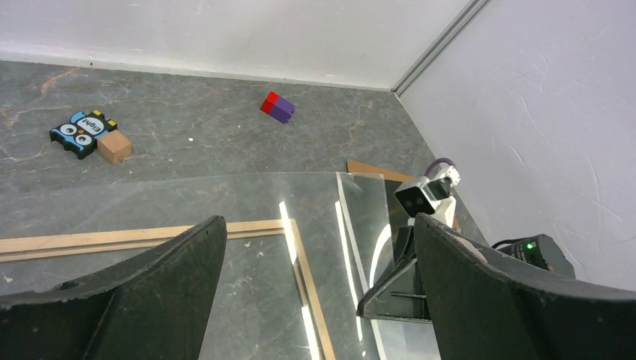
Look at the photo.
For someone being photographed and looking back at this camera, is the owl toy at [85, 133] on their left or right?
right
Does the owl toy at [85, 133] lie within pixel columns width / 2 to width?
no
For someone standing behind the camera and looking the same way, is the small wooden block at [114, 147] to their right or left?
left
